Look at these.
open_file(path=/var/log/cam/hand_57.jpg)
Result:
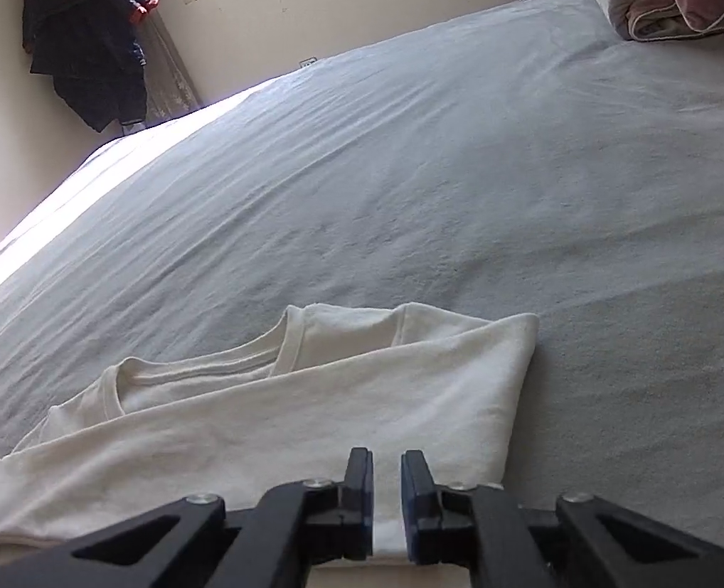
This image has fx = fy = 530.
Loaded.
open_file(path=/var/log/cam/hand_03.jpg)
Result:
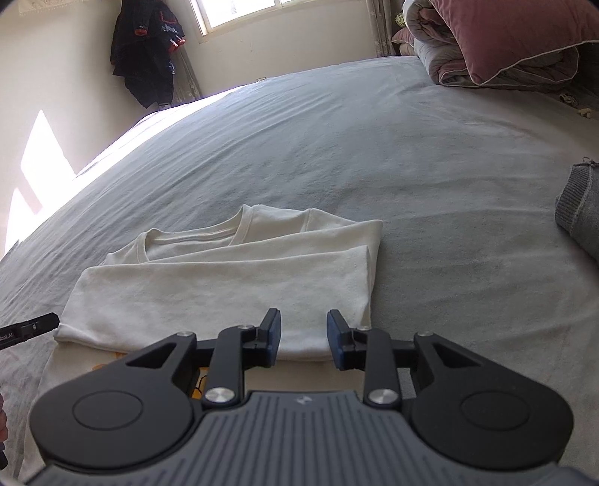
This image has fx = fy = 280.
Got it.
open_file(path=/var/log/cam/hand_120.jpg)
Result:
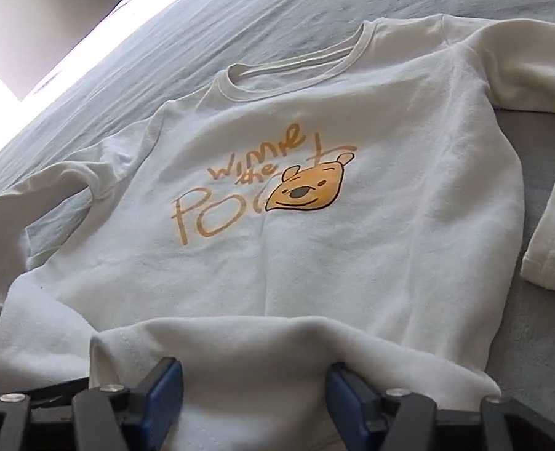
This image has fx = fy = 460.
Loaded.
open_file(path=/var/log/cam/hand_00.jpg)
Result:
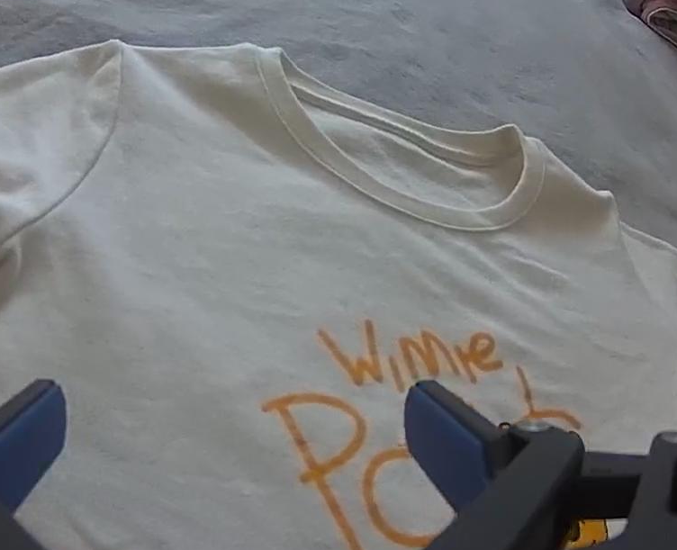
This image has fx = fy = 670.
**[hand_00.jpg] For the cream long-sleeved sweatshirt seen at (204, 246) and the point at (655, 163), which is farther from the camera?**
the point at (655, 163)

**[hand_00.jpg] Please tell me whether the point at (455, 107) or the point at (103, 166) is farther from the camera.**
the point at (455, 107)

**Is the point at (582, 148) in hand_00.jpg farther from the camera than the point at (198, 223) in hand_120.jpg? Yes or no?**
yes

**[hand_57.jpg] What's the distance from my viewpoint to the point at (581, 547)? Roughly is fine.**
3 in

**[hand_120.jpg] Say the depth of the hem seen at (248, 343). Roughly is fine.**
5 in

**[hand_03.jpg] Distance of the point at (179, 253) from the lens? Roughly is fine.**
11 in

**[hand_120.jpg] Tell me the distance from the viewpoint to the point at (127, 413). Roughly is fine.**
4 in

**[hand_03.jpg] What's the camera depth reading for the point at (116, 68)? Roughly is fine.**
60 in

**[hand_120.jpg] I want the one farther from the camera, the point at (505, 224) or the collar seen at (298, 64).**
the collar seen at (298, 64)

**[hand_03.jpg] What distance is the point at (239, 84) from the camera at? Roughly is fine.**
82 in

